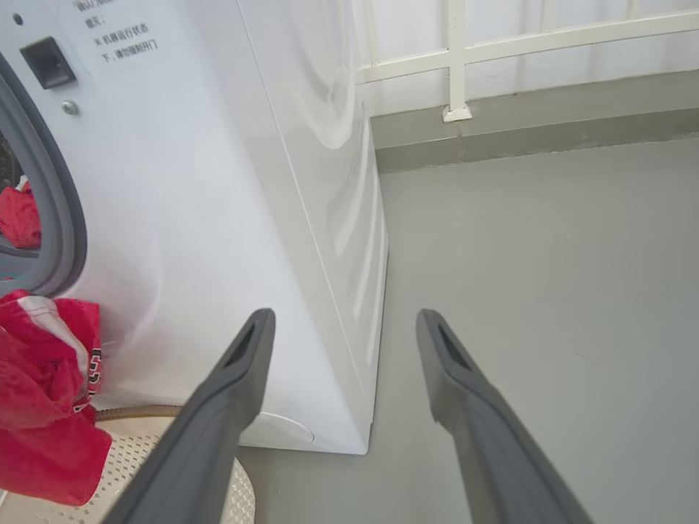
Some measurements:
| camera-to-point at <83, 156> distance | 20.5 centimeters |
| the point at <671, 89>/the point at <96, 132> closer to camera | the point at <96, 132> |
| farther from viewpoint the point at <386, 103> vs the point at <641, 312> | the point at <386, 103> |
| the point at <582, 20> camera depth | 82.7 centimeters |
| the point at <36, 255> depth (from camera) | 34.8 centimeters |
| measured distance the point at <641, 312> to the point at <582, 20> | 72.3 centimeters |
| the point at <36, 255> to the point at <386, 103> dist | 91.1 centimeters |
